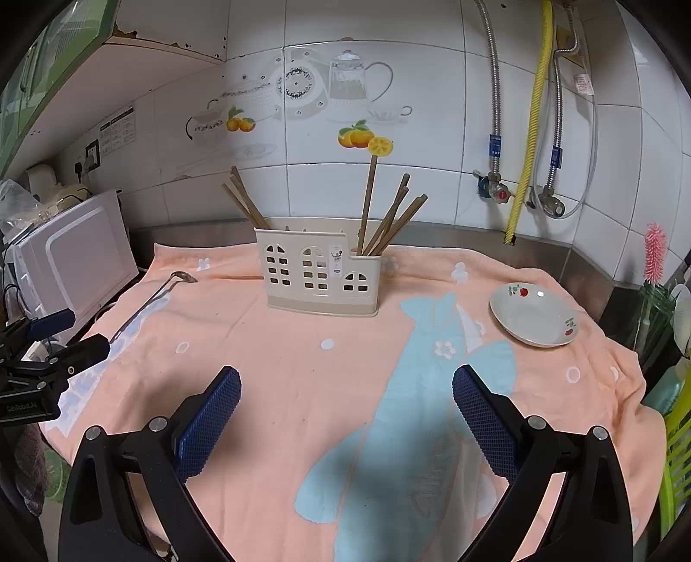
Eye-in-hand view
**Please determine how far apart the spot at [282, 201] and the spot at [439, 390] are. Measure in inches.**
About 17.3 inches.

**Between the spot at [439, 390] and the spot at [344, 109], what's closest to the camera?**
The spot at [439, 390].

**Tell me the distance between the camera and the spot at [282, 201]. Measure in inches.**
About 19.8 inches.

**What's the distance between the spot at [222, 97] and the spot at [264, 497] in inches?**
About 25.1 inches.

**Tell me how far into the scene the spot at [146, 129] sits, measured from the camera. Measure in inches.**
About 16.1 inches.

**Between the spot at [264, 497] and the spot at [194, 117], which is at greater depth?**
The spot at [194, 117].

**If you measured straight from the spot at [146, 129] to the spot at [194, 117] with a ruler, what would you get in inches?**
About 6.2 inches.

